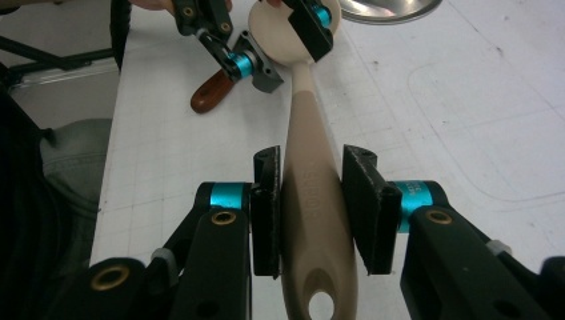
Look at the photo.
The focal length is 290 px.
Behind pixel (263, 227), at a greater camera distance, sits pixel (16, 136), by 260 millimetres.
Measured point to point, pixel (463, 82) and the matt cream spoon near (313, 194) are 246 millimetres apart.
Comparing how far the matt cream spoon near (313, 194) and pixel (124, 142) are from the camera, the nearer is the matt cream spoon near (313, 194).
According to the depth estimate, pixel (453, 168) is 213 millimetres from the camera.
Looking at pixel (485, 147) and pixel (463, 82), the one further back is pixel (463, 82).
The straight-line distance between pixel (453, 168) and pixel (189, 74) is 256 millimetres.
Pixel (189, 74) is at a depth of 298 millimetres.
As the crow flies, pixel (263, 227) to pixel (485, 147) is 220 millimetres.
